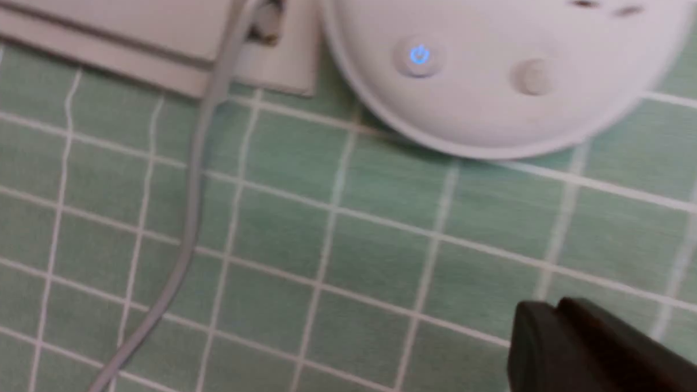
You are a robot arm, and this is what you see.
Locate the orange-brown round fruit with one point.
I can't tell, because I don't see any orange-brown round fruit.
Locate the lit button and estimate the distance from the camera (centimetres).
[420, 56], 19.4 centimetres
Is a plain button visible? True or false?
True.
